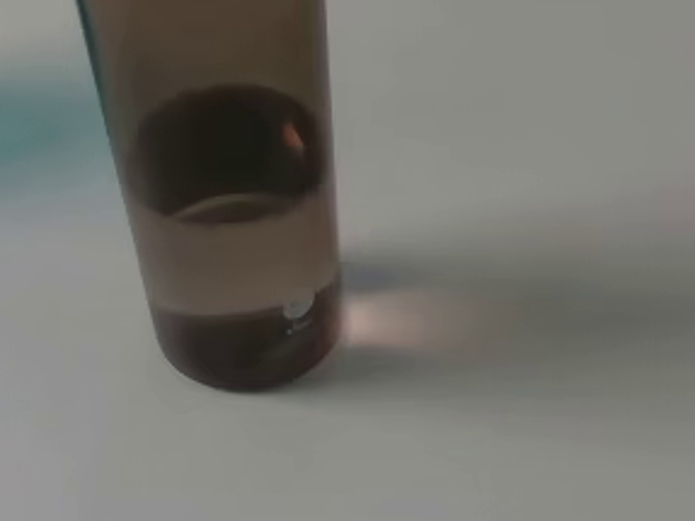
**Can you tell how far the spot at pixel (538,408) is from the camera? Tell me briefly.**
The camera is separated from the spot at pixel (538,408) by 0.453 m.

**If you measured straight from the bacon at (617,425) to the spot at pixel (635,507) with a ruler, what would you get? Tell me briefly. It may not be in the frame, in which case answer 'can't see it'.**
can't see it

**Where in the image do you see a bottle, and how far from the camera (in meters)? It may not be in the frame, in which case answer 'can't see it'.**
(204,86), 0.364 m

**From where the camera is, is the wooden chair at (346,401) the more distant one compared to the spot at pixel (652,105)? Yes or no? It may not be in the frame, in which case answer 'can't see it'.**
can't see it

